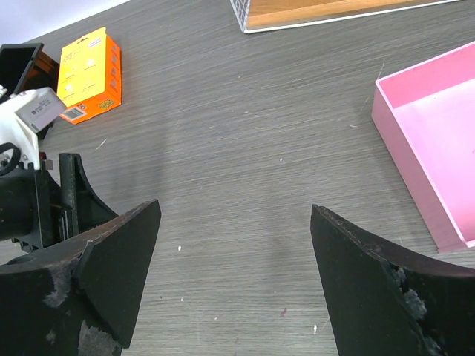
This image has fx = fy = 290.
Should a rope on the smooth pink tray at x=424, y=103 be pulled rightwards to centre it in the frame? No
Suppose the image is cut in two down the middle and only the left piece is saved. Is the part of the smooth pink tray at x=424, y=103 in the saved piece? No
